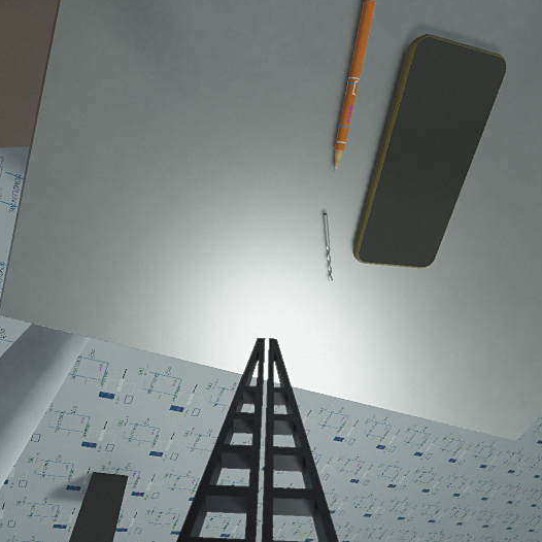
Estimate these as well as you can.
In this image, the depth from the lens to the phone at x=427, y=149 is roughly 227 millimetres.
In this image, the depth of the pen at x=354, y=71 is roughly 200 millimetres.
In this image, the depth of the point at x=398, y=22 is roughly 200 millimetres.
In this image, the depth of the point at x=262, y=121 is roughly 207 millimetres.
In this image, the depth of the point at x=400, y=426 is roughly 1664 millimetres.
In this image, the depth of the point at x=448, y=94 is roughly 215 millimetres.
